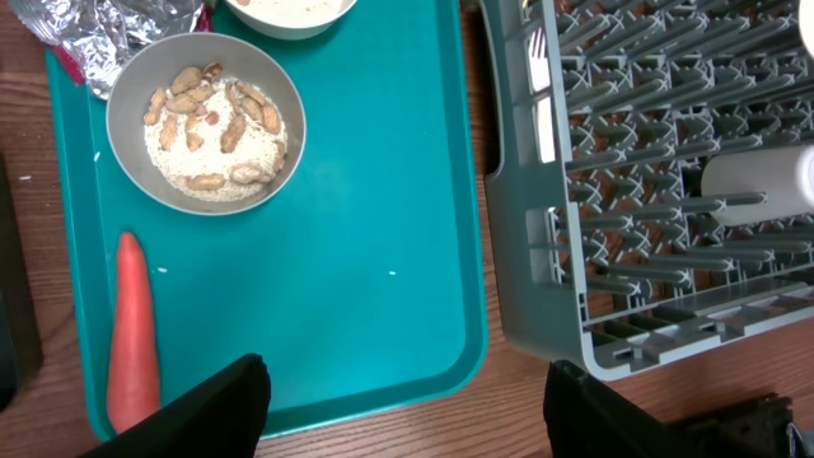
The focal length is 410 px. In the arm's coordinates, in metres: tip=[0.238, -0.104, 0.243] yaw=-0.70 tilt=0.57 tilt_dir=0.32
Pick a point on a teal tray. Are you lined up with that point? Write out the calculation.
Teal tray: pixel (354, 300)
Going straight down, the gripper lands at: (307, 278)
Gap right in the image ≈ 0.039 m
Gap up in the image ≈ -0.020 m
Image right, in the arm's axes = (cos(yaw), sin(yaw)) = (cos(-0.70), sin(-0.70)) = (0.765, -0.644)
Image up, in the arm's axes = (-sin(yaw), cos(yaw)) = (0.644, 0.765)
Move = gap right × image right + gap up × image up = 0.039 × (0.765, -0.644) + (-0.020) × (0.644, 0.765) = (0.017, -0.040) m
New position = tip + move = (0.238, -0.104) + (0.017, -0.040) = (0.255, -0.144) m
Length of the move = √(0.017² + (-0.040)²) = 0.043 m
Lined up (within 0.02 m)? 0.043 ≥ 0.02, so no
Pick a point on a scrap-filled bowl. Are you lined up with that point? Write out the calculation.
Scrap-filled bowl: pixel (191, 50)
Going straight down, the gripper lands at: (307, 278)
Gap right in the image ≈ -0.082 m
Gap up in the image ≈ 0.158 m
Image right, in the arm's axes = (cos(yaw), sin(yaw)) = (cos(-0.70), sin(-0.70)) = (0.765, -0.644)
Image up, in the arm's axes = (-sin(yaw), cos(yaw)) = (0.644, 0.765)
Move = gap right × image right + gap up × image up = -0.082 × (0.765, -0.644) + 0.158 × (0.644, 0.765) = (0.039, 0.174) m
New position = tip + move = (0.238, -0.104) + (0.039, 0.174) = (0.277, 0.070) m
Length of the move = √(0.039² + 0.174²) = 0.178 m
Lined up (within 0.02 m)? 0.178 ≥ 0.02, so no
